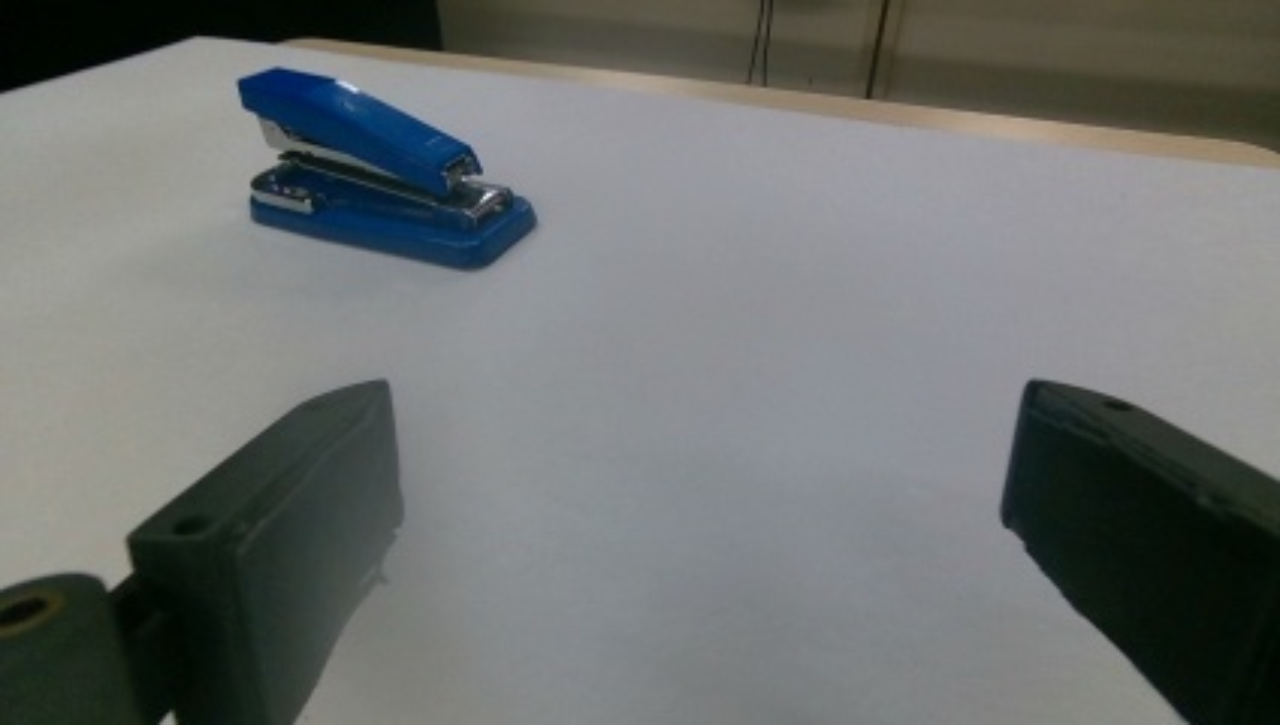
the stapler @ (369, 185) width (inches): 2
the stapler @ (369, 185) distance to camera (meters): 0.28
